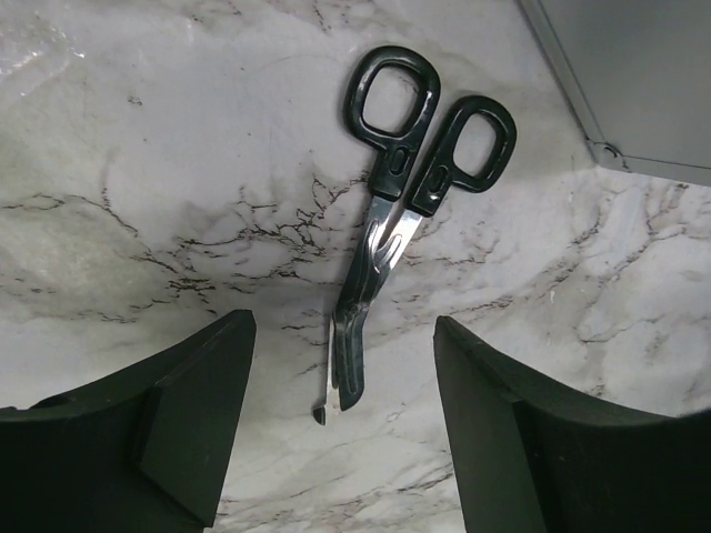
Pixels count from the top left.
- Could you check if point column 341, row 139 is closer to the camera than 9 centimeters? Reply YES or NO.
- NO
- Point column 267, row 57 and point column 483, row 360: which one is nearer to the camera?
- Point column 483, row 360
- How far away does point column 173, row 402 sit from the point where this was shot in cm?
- About 8.8 centimeters
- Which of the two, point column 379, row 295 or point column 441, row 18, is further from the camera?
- Point column 379, row 295
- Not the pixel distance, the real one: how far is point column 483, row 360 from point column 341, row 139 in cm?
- About 8.9 centimeters
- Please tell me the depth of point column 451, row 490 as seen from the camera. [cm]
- About 23.2 centimeters
